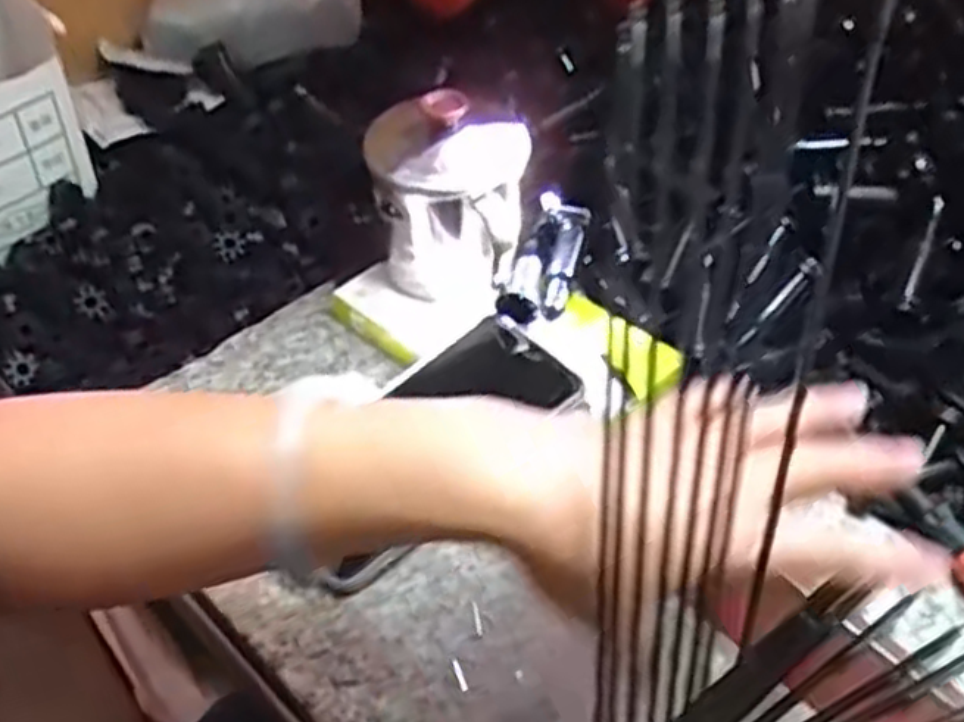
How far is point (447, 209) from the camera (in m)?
0.482
